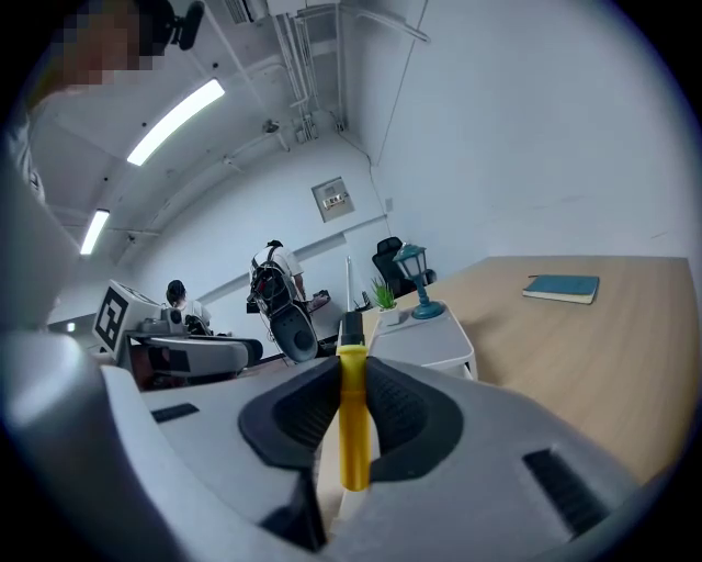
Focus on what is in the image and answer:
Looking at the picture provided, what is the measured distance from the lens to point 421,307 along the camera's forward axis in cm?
39.6

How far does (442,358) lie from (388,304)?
214 millimetres

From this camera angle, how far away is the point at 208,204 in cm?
220.1

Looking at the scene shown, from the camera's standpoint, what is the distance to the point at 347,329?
110 mm

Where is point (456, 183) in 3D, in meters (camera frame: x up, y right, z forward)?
(0.597, 0.686, 0.884)

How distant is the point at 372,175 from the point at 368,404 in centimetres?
260.7

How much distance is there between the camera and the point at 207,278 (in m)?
2.313

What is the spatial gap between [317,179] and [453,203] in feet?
6.354

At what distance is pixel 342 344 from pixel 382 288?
0.345 m

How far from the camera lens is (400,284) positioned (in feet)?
6.745

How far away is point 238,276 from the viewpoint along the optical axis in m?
2.317

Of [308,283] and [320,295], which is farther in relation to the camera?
[308,283]

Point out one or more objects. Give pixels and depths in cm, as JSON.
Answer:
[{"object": "yellow-handled screwdriver", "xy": [353, 412], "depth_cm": 9.2}]

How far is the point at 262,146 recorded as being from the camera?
1.941m

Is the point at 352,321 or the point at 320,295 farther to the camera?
the point at 320,295

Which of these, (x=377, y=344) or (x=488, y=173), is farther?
(x=488, y=173)

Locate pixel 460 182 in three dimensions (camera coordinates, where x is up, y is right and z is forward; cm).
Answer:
(58.9, 69.0, 85.4)

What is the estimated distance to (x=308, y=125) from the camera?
1847 mm
